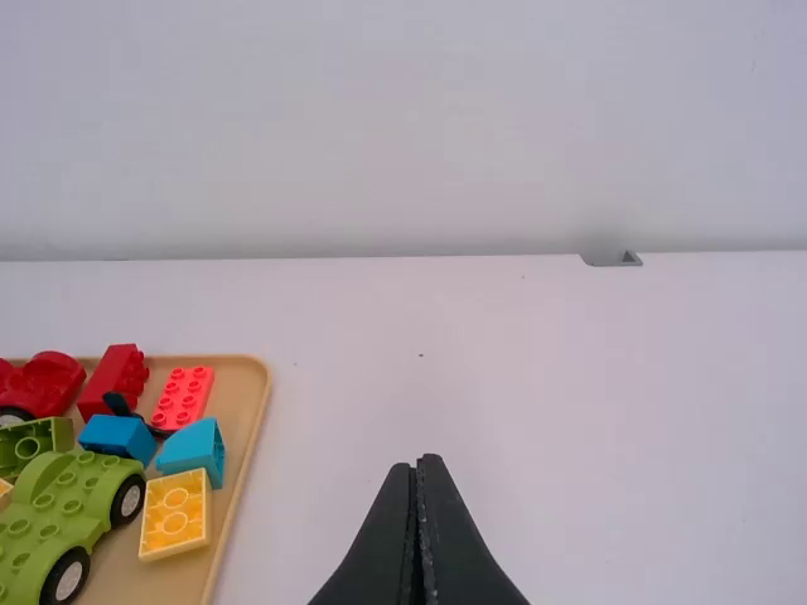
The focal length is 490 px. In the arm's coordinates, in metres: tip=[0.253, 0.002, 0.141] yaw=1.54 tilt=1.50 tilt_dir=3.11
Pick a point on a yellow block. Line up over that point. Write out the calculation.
Yellow block: pixel (174, 514)
Going straight down, the gripper lands: below the image
Error right in the image ~ -0.132 m
Error up in the image ~ 0.109 m
Image right, in the arm's axes = (cos(yaw), sin(yaw)) = (cos(1.54), sin(1.54)) = (0.031, 1.000)
Image up, in the arm's axes = (-sin(yaw), cos(yaw)) = (-1.000, 0.031)
Move = error right * image right + error up * image up = -0.132 * (0.031, 1.000) + 0.109 * (-1.000, 0.031) = (-0.113, -0.129) m
Goal = tip + move = (0.253, 0.002) + (-0.113, -0.129) = (0.140, -0.127) m
Distance to move = sqrt((-0.113)**2 + (-0.129)**2) = 0.171 m
Lined up before moving (within 0.02 m)? 0.171 >= 0.02, so no
